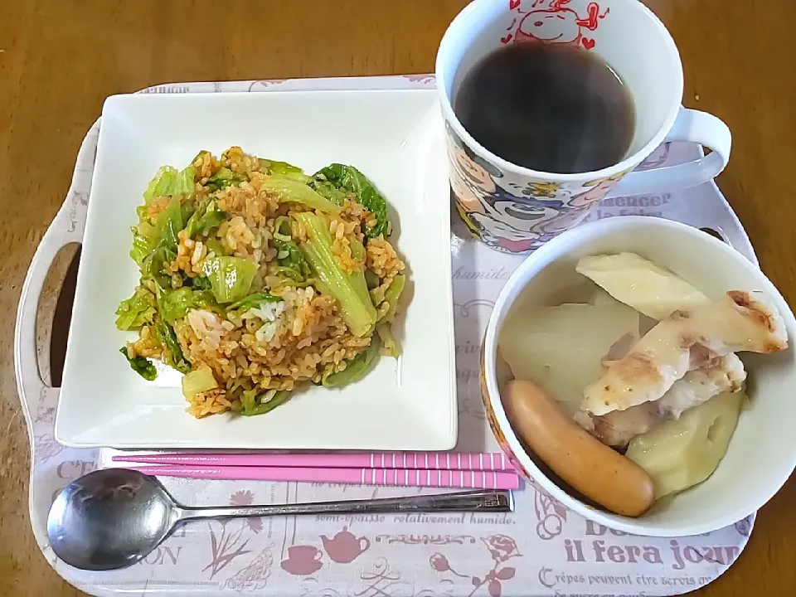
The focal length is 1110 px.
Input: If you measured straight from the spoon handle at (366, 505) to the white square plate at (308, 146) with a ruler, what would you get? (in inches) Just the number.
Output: 6.8
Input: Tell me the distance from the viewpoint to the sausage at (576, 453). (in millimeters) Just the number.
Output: 403
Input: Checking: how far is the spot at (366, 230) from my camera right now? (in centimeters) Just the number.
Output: 49.6
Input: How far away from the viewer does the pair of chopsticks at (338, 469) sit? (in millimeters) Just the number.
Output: 461
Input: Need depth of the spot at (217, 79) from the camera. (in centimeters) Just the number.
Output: 55.3
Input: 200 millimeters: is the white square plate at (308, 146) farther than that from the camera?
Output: Yes.
